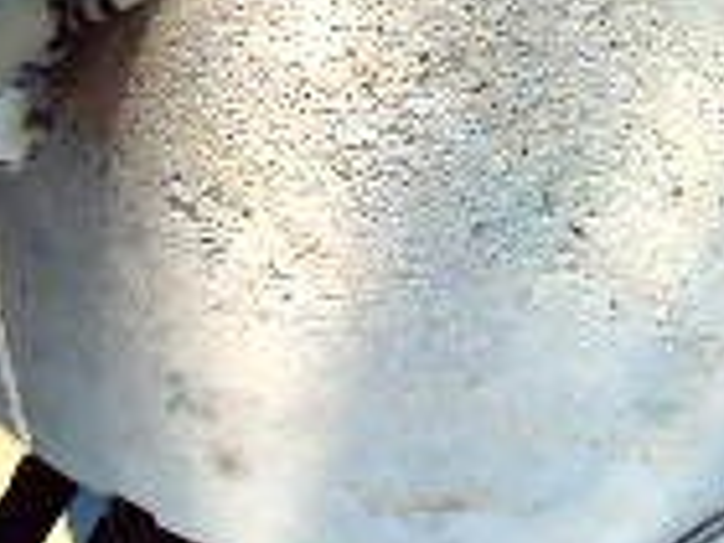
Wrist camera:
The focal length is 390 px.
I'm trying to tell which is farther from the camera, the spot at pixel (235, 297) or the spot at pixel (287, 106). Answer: The spot at pixel (235, 297)
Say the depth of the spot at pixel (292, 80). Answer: ~15.5 centimetres
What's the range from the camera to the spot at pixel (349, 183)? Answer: ~16.1 centimetres
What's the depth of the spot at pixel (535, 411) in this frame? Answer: ~17.5 centimetres
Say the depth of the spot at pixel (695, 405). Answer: ~15.6 centimetres
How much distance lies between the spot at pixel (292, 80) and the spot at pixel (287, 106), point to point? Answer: ~1.0 centimetres
